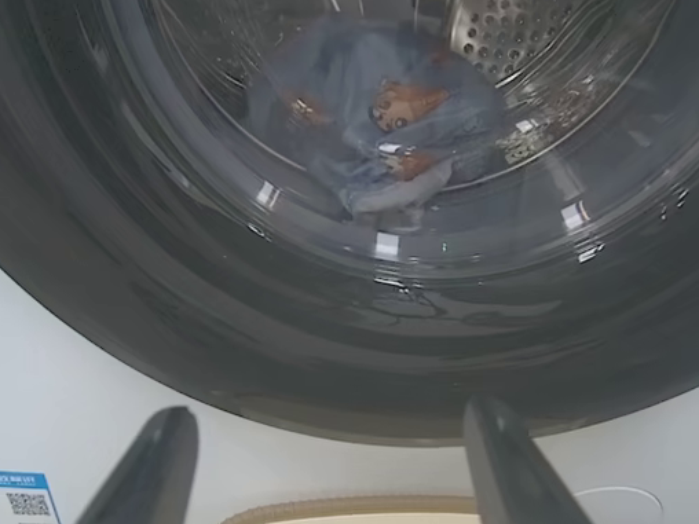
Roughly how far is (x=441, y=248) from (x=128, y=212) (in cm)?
16.4

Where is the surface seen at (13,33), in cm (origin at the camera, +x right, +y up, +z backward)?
(-12.8, 8.7, -25.8)

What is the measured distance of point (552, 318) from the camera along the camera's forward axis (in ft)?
1.08

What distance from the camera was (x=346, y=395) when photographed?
1.129ft

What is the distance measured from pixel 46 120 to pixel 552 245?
9.77 inches

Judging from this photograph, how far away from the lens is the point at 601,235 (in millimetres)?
342

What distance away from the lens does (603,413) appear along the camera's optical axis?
34.5cm

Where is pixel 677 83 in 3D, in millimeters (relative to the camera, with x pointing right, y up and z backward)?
(159, 86, -326)

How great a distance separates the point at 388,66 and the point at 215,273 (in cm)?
16.5

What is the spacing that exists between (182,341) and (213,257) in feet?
0.15

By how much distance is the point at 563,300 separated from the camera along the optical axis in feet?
1.08

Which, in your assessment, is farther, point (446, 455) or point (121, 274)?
point (446, 455)

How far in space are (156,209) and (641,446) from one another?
347 millimetres

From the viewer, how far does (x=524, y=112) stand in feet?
1.23

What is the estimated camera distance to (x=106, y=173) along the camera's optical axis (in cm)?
28.7

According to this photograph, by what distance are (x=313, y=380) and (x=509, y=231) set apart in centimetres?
13.2

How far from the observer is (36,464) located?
1.354 feet

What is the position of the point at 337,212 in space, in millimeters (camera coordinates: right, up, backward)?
(-6, 26, -363)

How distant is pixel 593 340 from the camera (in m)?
0.33
